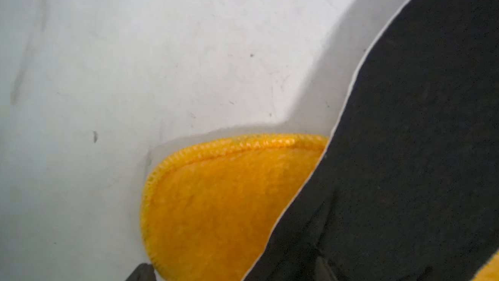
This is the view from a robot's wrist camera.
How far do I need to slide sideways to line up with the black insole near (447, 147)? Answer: Around 3.0 inches right.
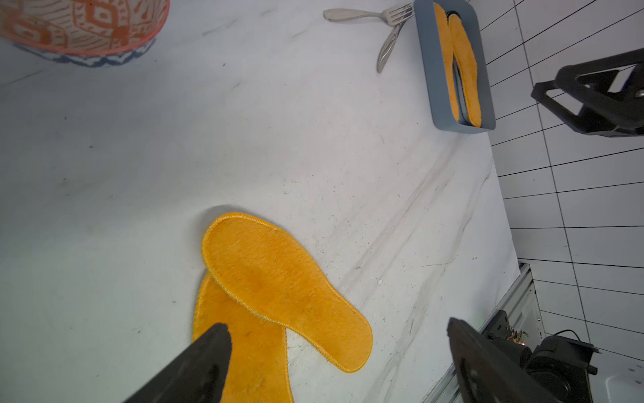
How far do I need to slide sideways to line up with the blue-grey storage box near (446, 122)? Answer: Around 8.2 inches right.
